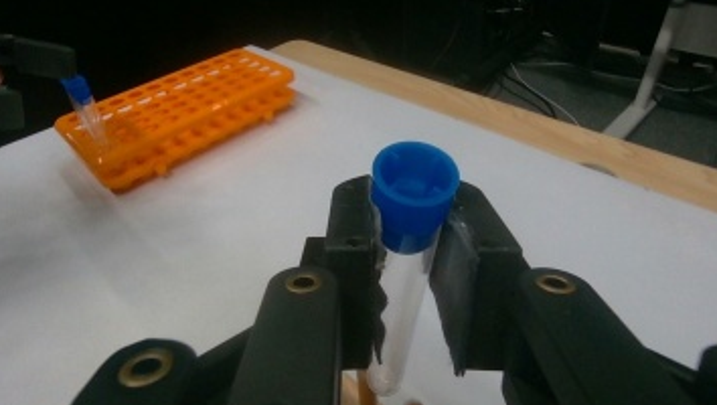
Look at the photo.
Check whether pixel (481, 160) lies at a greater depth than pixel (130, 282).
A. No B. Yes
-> B. Yes
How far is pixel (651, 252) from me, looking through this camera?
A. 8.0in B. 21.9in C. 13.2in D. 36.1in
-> C. 13.2in
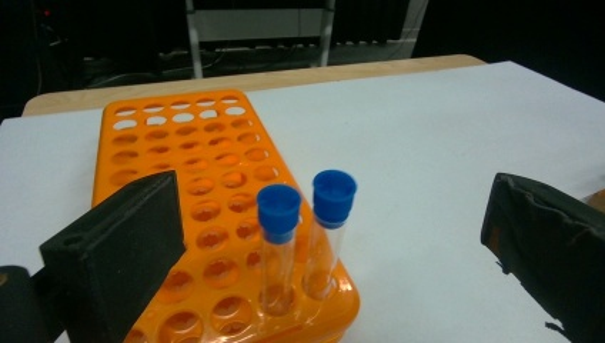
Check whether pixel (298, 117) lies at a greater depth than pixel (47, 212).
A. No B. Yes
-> B. Yes
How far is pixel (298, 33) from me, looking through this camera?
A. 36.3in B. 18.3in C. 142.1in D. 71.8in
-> D. 71.8in
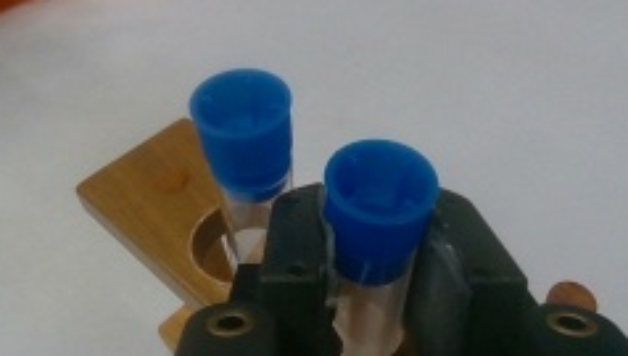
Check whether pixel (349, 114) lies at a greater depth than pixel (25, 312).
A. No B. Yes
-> B. Yes
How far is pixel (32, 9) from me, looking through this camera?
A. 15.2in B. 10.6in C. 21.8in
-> A. 15.2in
